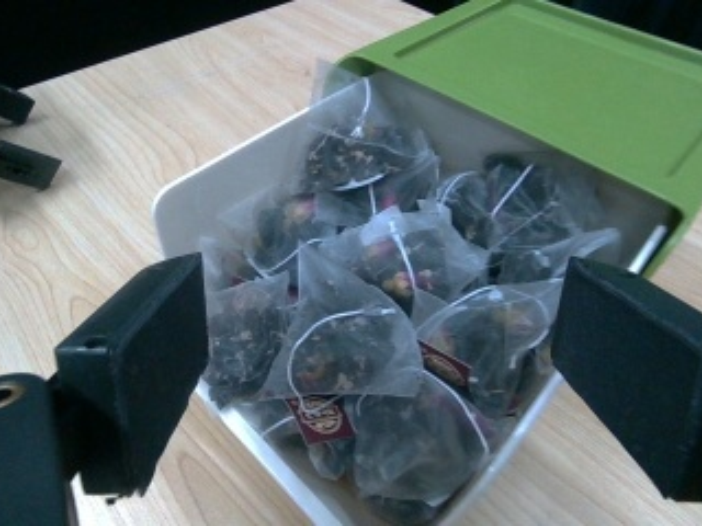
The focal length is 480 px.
| the flat green lid at (x=571, y=88) distance from viewpoint | 8 in |
| depth reading for the white box at (x=198, y=198) | 7 in |
| nearer of the spot at (x=628, y=323) and the spot at (x=599, y=237) | the spot at (x=628, y=323) |
| far object the spot at (x=553, y=237) vs the spot at (x=145, y=399) | the spot at (x=553, y=237) |
| the spot at (x=553, y=489) distance from lens | 9 in |
